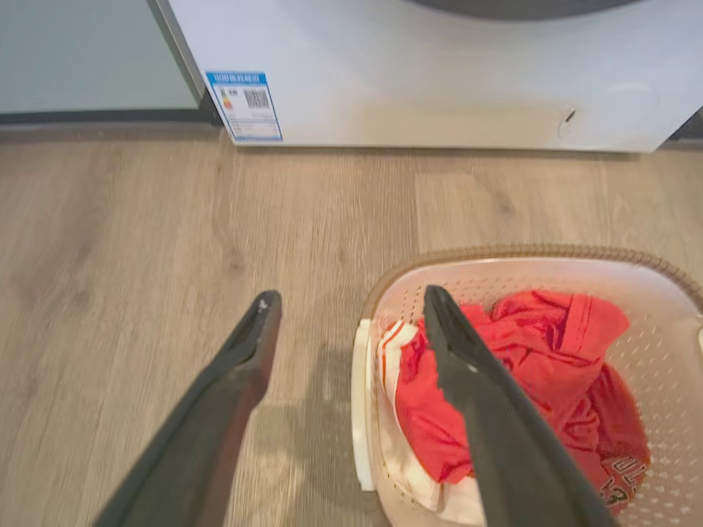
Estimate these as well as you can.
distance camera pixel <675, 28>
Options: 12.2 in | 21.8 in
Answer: 12.2 in
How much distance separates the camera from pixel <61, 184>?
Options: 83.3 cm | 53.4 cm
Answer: 53.4 cm
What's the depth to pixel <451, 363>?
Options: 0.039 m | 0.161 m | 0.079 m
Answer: 0.079 m
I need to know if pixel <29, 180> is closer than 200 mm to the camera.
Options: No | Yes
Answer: No
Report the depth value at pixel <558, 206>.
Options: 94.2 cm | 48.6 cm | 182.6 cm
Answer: 48.6 cm
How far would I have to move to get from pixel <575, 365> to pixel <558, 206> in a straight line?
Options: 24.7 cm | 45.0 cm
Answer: 24.7 cm
